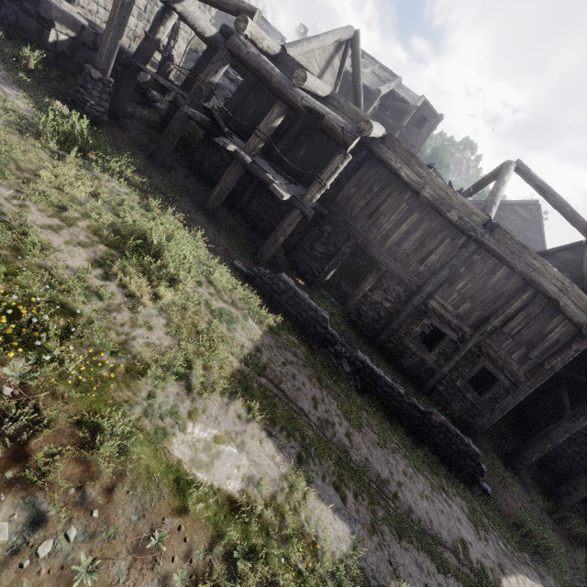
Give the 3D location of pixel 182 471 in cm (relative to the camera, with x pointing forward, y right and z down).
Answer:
(353, -133, 214)

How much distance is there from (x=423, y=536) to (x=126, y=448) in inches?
215

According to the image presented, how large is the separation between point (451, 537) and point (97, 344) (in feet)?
24.5

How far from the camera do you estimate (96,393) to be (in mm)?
3492

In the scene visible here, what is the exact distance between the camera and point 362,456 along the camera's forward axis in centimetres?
584

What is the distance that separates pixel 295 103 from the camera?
8023 millimetres

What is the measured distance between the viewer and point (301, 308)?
802 centimetres

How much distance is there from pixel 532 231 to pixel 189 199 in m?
28.5

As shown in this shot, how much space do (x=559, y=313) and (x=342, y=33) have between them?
540 inches

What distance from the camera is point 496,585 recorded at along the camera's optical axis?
5750 millimetres

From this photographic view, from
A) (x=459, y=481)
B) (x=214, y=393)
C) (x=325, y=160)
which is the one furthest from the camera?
(x=325, y=160)

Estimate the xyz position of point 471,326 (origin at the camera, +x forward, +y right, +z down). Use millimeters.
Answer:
(10414, 6330, 1155)

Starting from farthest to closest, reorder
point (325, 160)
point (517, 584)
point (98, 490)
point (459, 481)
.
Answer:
point (325, 160) > point (459, 481) > point (517, 584) > point (98, 490)

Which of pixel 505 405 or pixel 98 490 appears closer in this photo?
pixel 98 490

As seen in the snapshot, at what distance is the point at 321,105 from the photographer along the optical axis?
26.2ft

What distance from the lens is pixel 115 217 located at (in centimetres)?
600

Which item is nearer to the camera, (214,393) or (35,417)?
(35,417)

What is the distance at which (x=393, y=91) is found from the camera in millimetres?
24453

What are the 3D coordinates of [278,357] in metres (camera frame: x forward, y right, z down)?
(6.37, -0.33, 1.38)

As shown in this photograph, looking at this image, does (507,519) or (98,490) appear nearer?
(98,490)

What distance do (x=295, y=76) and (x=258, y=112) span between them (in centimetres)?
295

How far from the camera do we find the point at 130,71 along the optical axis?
9.16m

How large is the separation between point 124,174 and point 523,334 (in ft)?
43.2
